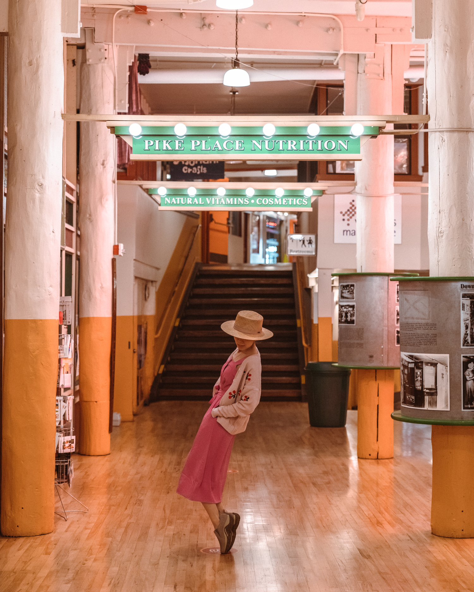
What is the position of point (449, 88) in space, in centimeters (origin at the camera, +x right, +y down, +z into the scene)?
(151, -148, 489)

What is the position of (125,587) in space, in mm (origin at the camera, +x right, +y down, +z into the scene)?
(-631, 1658, 3900)

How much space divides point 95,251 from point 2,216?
282 cm

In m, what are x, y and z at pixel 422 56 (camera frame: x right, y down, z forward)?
(2.38, -3.07, 8.80)

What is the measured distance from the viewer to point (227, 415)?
436cm

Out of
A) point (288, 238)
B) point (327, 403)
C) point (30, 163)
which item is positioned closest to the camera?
point (30, 163)

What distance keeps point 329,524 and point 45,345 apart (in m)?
2.49

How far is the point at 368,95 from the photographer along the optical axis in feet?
26.5

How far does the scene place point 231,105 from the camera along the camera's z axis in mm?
13438

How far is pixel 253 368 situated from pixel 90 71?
498cm

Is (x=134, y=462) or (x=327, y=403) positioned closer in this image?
(x=134, y=462)

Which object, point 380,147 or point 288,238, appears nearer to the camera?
point 380,147

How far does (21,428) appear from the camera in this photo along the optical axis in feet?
15.9

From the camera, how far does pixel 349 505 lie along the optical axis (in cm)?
569

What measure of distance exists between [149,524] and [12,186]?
2.68 meters

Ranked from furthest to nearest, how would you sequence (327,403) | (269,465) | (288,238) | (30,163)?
1. (288,238)
2. (327,403)
3. (269,465)
4. (30,163)

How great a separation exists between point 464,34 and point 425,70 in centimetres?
44

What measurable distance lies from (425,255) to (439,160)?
7.00 m

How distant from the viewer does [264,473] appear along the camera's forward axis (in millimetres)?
6828

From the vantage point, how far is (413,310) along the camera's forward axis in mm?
4883

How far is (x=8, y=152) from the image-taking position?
16.1ft

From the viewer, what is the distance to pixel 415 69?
393 inches

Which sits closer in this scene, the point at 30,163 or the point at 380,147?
the point at 30,163
